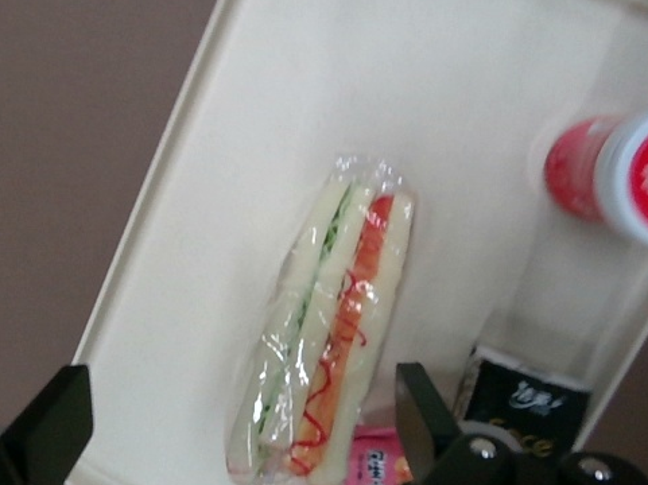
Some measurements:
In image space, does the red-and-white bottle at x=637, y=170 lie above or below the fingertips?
above
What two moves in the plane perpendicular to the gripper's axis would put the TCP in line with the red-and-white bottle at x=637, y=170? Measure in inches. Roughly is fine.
5 right and 2 up
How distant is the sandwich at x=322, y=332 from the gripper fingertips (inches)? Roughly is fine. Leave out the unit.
3
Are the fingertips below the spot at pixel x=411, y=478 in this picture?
no
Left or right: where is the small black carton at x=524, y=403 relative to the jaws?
right
